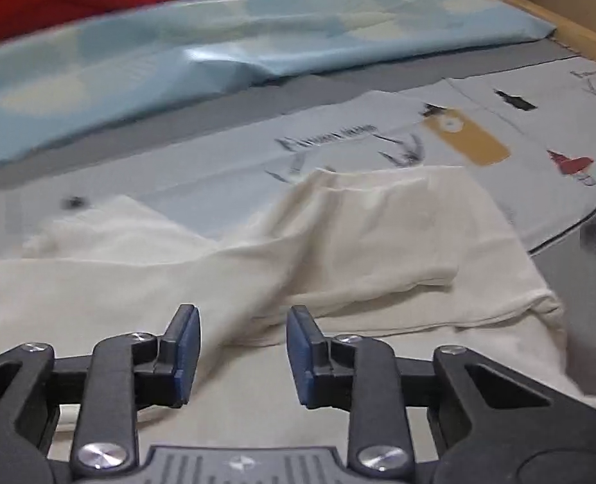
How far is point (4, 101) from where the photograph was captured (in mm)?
550

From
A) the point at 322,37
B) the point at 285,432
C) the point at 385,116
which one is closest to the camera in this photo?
the point at 285,432

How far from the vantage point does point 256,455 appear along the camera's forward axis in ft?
0.21

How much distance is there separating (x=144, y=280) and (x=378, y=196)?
0.653 feet

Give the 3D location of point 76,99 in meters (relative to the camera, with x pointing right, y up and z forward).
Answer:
(-0.293, 0.188, 0.567)

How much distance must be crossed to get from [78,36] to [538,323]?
698 mm

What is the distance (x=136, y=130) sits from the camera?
558mm

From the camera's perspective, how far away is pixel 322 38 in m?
0.77

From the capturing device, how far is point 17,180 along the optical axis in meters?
0.48

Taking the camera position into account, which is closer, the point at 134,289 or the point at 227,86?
the point at 134,289

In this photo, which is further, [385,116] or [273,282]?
[385,116]

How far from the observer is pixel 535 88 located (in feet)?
2.33

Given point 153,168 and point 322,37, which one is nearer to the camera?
point 153,168

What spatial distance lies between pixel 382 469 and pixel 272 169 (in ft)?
1.52

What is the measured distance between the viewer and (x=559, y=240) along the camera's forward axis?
44.7cm

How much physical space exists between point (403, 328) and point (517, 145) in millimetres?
364

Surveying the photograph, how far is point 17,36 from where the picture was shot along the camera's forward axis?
0.59 metres

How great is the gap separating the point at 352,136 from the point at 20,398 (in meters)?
0.53

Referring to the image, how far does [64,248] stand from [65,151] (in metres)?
0.22

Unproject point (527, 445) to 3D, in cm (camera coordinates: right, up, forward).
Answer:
(3.6, -3.2, 6.4)

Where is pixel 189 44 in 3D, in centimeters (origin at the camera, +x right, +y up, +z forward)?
(-16.5, 30.8, 68.9)

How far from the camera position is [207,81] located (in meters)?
0.61

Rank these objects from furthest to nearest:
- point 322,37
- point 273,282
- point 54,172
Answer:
point 322,37, point 54,172, point 273,282
